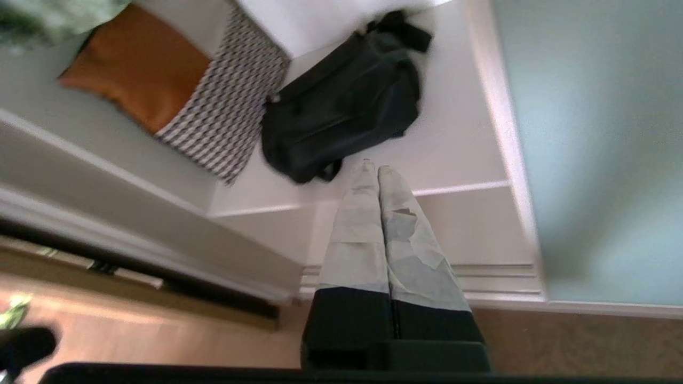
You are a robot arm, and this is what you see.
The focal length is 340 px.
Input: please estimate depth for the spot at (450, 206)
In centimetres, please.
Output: Around 104.6 cm
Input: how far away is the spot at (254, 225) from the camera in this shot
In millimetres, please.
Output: Around 1010 mm
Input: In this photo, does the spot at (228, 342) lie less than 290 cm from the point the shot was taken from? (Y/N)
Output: Y
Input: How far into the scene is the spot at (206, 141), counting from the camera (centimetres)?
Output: Around 77.7 cm
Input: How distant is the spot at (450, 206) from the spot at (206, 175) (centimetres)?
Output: Around 70.3 cm
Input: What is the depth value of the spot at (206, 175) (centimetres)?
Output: Around 87.7 cm
